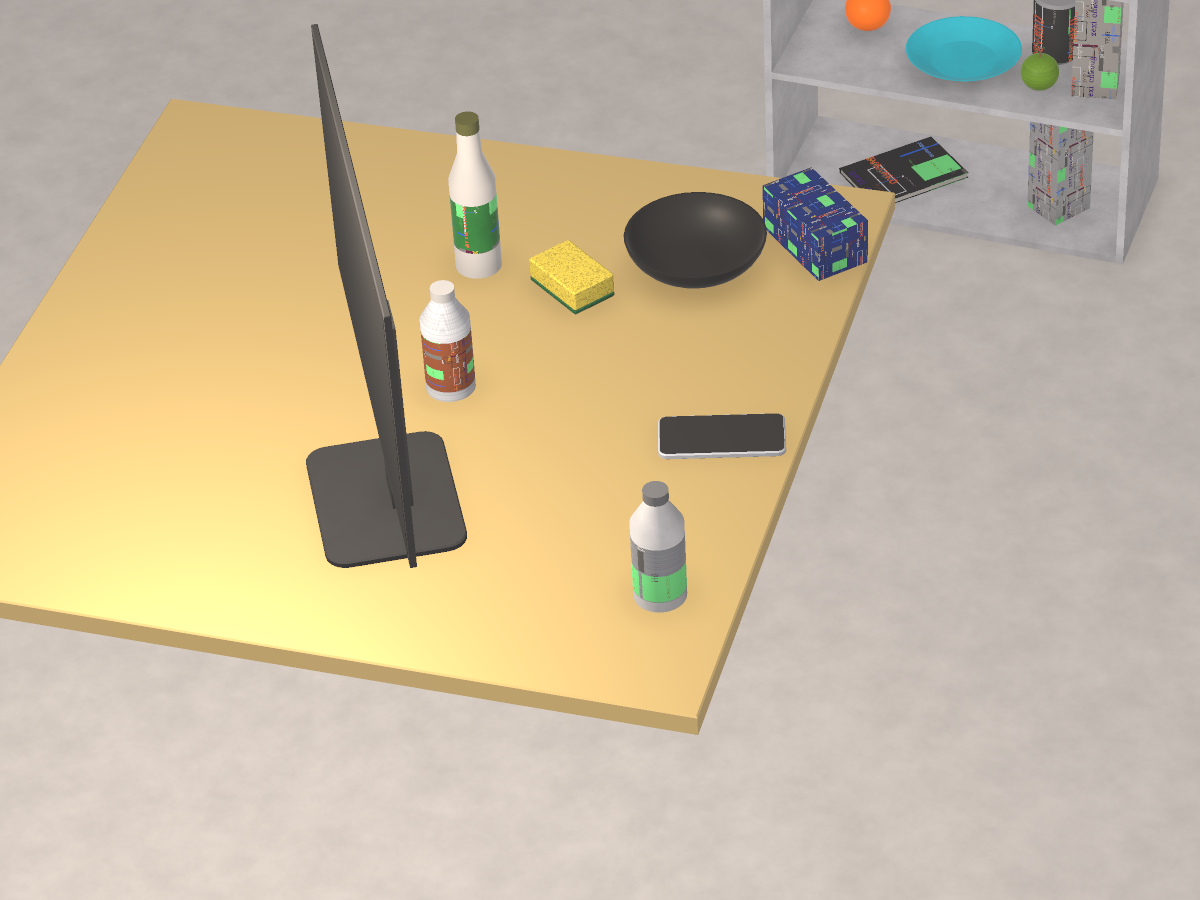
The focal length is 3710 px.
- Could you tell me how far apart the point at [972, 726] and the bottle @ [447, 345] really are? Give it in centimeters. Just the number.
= 100
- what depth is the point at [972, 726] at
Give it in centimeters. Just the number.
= 506
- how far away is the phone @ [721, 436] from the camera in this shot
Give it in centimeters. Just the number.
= 451
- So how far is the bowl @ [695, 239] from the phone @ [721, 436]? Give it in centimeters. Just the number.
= 41
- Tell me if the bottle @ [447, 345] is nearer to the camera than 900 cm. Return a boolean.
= true
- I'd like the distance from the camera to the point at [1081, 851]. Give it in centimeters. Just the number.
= 487
